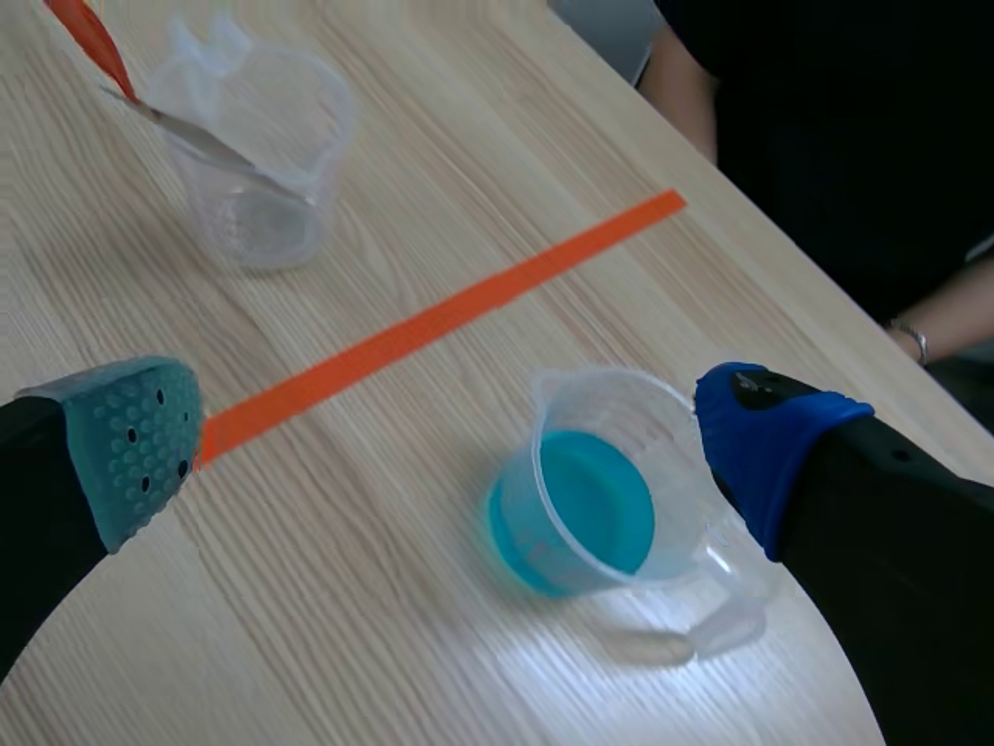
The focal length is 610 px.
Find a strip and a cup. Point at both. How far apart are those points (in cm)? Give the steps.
Strip: pixel (305, 389), depth ~ 31.6 cm
Cup: pixel (267, 100), depth ~ 32.8 cm
Offset across the image ~ 15.9 cm
Depth offset = 32.8 - 31.6 = 1.2 cm
Straight-line distance = sqrt(offset across the image**2 + depth offset**2) = sqrt(15.9**2 + 1.2**2) = 15.9 cm
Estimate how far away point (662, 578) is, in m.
0.25
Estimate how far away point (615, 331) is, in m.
0.40
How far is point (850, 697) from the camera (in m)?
0.32
